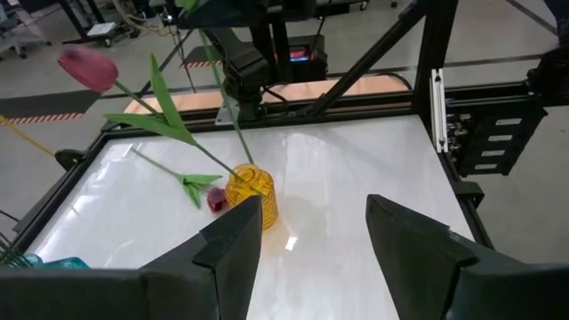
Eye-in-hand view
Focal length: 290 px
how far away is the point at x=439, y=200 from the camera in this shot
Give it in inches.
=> about 17.6 inches
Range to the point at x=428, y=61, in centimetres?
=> about 52.8 centimetres
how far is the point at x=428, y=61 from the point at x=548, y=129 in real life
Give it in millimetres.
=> about 1718 millimetres
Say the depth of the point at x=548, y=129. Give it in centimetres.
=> about 167.5 centimetres
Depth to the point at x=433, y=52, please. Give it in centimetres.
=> about 51.2 centimetres
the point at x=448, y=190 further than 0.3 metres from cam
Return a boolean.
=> true
